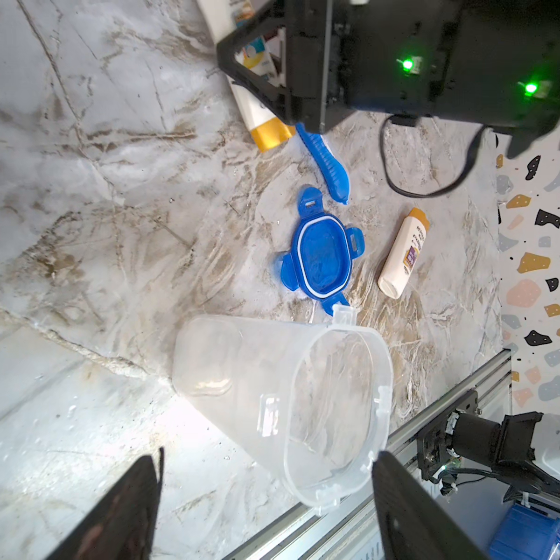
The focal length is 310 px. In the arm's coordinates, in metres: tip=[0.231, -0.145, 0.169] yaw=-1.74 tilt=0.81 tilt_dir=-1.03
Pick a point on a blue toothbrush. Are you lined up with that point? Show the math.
Blue toothbrush: pixel (330, 166)
Going straight down, the gripper lands at: (127, 374)
Error right in the picture ≈ 0.188 m
Error up in the picture ≈ 0.175 m
Picture right, in the arm's axes = (cos(yaw), sin(yaw)) = (cos(-1.74), sin(-1.74)) = (-0.168, -0.986)
Picture up, in the arm's axes = (-sin(yaw), cos(yaw)) = (0.986, -0.168)
Move = error right × picture right + error up × picture up = 0.188 × (-0.168, -0.986) + 0.175 × (0.986, -0.168) = (0.141, -0.215) m
Target = tip + move = (0.231, -0.145) + (0.141, -0.215) = (0.372, -0.360) m
Length of the move = √(0.141² + (-0.215)²) = 0.257 m
Lined up (within 0.02 m)? 0.257 ≥ 0.02, so no
